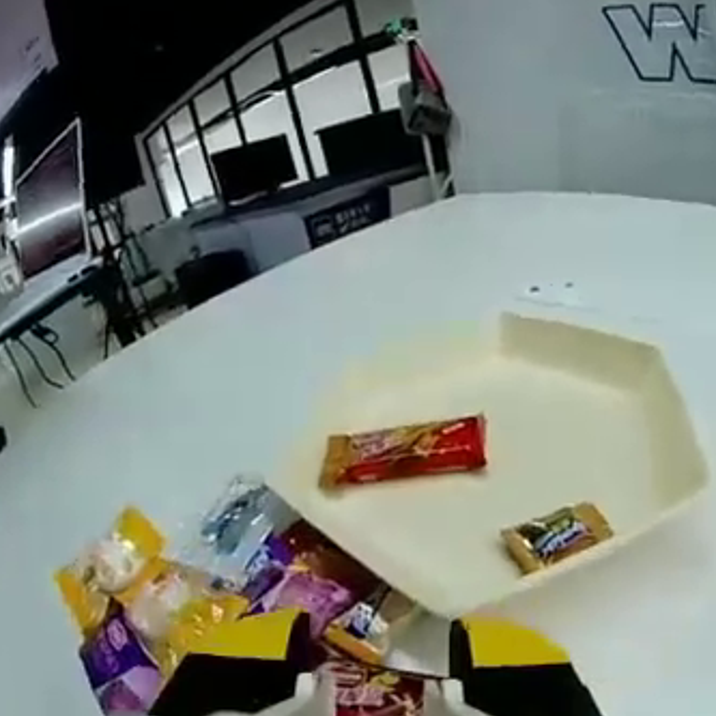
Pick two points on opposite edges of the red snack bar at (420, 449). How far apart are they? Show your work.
Actual size ~ 8.3 cm
Opposite edges: (322, 462), (484, 441)
Size in pixels = sqrt((484 - 322)**2 + (462 - 441)**2) = 163 px
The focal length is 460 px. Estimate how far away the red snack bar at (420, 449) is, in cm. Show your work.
Depth = focal length * actual size / size in pixels = 460 * 8.3 / 163 = 23.4 cm
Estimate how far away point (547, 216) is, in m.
0.680
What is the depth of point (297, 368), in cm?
38.2
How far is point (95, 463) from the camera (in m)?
0.329
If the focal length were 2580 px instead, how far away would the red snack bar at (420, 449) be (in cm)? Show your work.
Depth = focal length * actual size / size in pixels = 2580 * 8.3 / 163 = 131.4 cm
